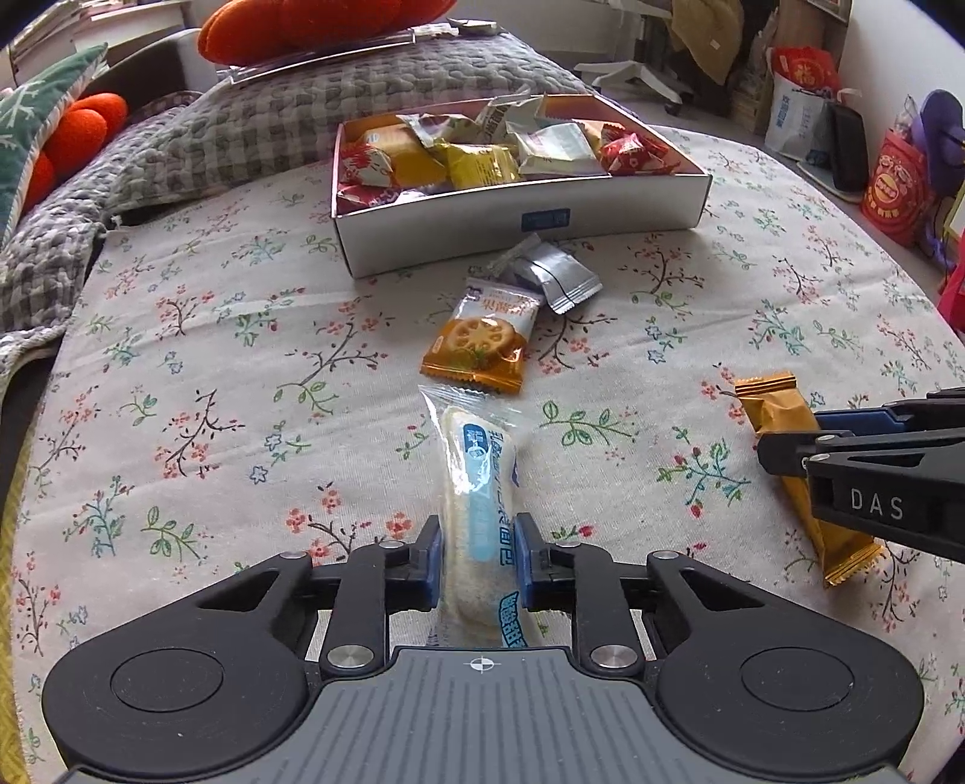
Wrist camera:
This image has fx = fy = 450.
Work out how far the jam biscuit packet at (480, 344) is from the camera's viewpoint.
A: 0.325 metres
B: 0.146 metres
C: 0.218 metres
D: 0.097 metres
C
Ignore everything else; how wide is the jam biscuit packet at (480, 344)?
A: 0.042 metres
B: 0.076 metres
A
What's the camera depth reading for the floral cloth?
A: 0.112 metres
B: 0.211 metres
B
